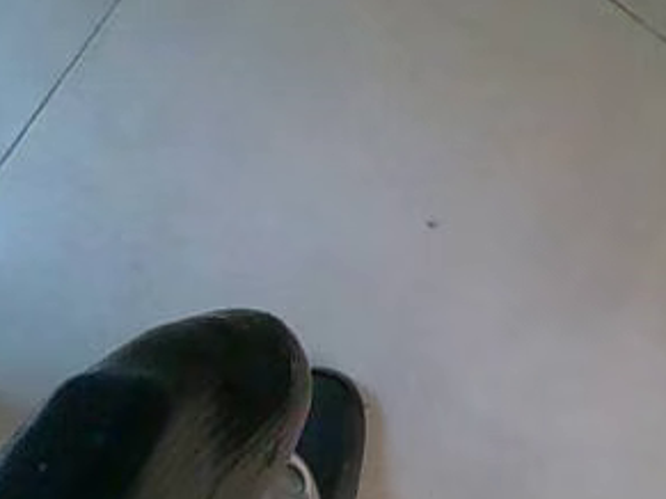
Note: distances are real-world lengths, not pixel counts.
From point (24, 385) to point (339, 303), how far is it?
0.218 meters

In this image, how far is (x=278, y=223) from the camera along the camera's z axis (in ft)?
2.087

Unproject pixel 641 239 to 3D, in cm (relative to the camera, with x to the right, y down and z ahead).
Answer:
(20.9, -0.8, 60.6)

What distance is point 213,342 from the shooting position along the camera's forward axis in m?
0.088

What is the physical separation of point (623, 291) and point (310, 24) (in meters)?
0.276

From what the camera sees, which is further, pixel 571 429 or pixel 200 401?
pixel 571 429

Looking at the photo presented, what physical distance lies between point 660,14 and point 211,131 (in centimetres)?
30.9

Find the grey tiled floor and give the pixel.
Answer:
[511, 104]

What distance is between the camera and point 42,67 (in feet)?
2.126

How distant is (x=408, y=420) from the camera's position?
2.050ft

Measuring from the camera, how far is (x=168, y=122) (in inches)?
25.37

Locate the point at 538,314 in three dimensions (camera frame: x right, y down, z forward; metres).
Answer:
(0.139, 0.044, 0.614)

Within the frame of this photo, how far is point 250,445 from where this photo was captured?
91mm

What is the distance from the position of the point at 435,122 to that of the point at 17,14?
0.909 ft

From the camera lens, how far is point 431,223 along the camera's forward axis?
622 mm

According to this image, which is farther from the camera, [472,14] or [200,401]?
[472,14]

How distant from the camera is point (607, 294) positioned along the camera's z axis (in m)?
0.609
